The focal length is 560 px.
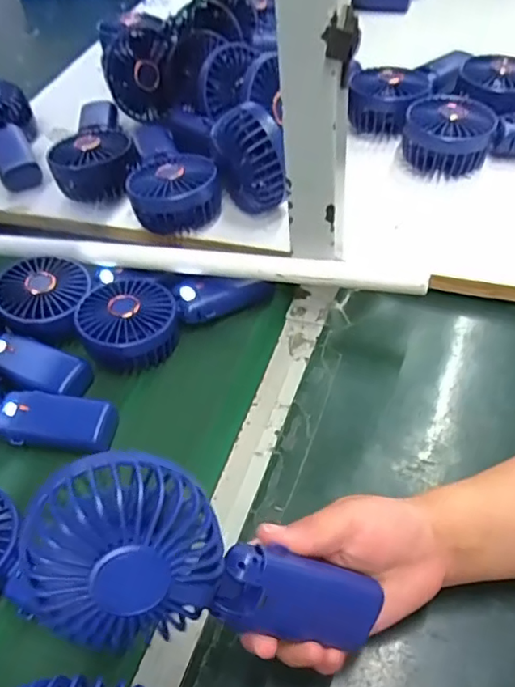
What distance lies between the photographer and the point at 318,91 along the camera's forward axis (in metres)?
0.410

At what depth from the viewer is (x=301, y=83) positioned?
411 mm

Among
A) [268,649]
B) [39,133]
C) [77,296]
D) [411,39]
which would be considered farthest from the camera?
[411,39]

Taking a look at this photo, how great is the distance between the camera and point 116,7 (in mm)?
1142

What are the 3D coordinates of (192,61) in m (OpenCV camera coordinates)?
(-0.066, -0.274, 0.675)

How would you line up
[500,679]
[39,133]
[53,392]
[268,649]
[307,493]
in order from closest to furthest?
1. [268,649]
2. [500,679]
3. [307,493]
4. [53,392]
5. [39,133]

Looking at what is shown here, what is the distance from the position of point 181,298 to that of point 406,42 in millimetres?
585

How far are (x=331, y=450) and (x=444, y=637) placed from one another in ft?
0.511

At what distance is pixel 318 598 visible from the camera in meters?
0.263

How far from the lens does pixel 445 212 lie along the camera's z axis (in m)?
0.569

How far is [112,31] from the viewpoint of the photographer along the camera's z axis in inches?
32.20

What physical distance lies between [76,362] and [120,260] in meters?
0.111

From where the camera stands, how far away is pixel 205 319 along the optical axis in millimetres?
532

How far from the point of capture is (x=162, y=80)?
690mm

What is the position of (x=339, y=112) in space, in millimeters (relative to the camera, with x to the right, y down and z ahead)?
(55, -142, 417)

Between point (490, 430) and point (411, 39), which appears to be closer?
point (490, 430)

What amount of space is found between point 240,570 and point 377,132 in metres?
0.546

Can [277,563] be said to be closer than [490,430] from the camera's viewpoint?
Yes

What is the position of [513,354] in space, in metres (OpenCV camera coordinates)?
(0.214, 0.014, 0.470)

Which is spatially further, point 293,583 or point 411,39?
point 411,39

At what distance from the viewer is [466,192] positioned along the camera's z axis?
1.953 ft

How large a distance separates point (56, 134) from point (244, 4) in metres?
0.268

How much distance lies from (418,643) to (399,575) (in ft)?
0.207
